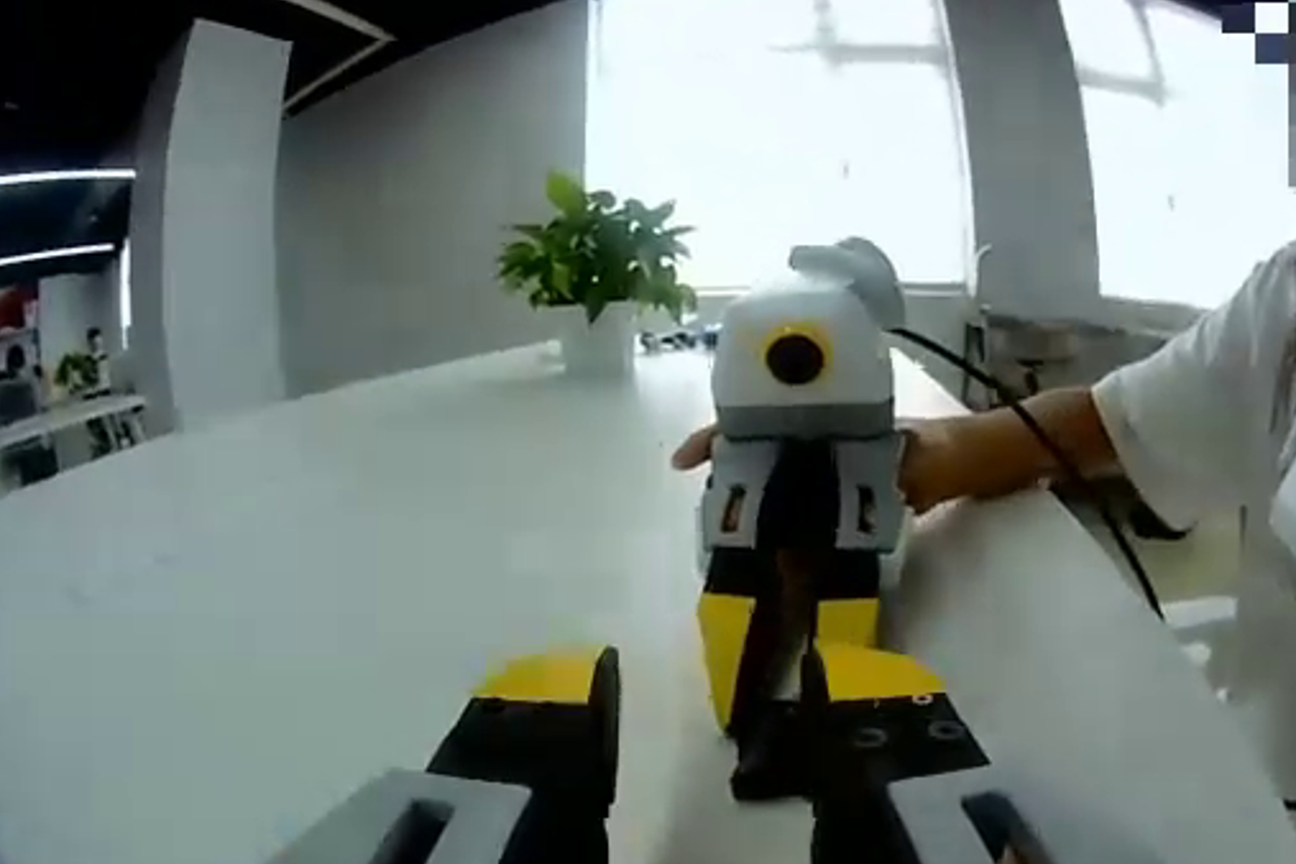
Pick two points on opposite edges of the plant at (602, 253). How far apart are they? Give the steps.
Real size ≈ 29.1 cm
Edge pixels: (516, 231), (675, 273)
Size in pixels = √((675 − 516)² + (273 − 231)²) = 164 px
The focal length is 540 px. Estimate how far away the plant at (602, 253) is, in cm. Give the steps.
Depth = focal length × real size ÷ size in pixels = 540 × 29.1 ÷ 164 = 95.8 cm
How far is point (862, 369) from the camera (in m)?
0.216
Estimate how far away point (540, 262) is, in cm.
95.9
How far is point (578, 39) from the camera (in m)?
2.183
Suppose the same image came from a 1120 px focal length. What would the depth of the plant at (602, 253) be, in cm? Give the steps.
Depth = focal length × real size ÷ size in pixels = 1120 × 29.1 ÷ 164 = 198.7 cm
